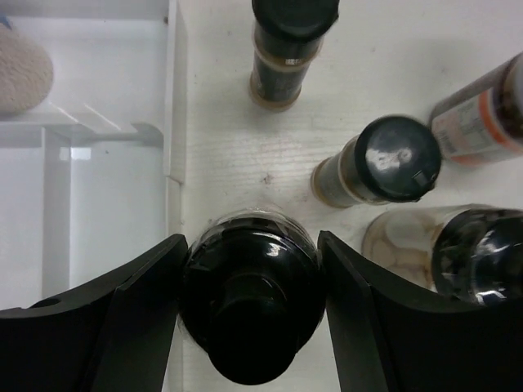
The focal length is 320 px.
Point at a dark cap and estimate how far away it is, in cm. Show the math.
Pixel: (396, 150)
Edges: (355, 159), (441, 159)
Apparent size = 441 - 355 = 86 px
Actual size ≈ 4.0 cm
Distance from the camera = focal length · actual size / apparent size = 320 · 4.0 / 86 = 14.9 cm
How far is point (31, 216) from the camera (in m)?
0.229
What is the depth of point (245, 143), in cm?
24.6
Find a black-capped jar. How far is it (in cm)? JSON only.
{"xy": [291, 28], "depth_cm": 14.4}
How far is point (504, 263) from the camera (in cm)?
13.3
